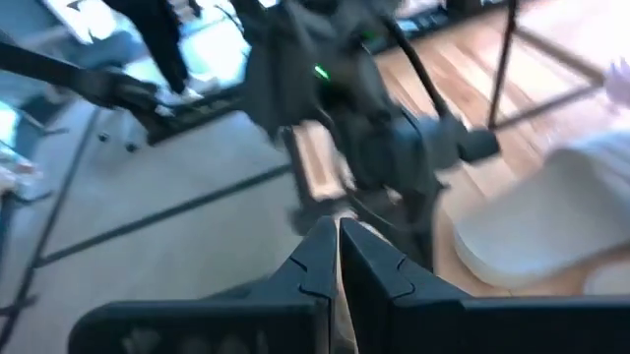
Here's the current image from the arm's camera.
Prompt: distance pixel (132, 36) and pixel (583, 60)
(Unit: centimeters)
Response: Around 239.5 centimeters, point to point.

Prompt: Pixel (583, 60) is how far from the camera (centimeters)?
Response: Pixel (583, 60) sits about 43.3 centimeters away.

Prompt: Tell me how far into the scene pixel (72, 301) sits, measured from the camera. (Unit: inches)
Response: The camera is 59.7 inches from pixel (72, 301).

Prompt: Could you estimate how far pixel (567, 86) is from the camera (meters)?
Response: About 0.412 meters from the camera.

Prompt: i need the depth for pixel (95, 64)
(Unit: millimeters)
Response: It's roughly 1916 millimeters from the lens.

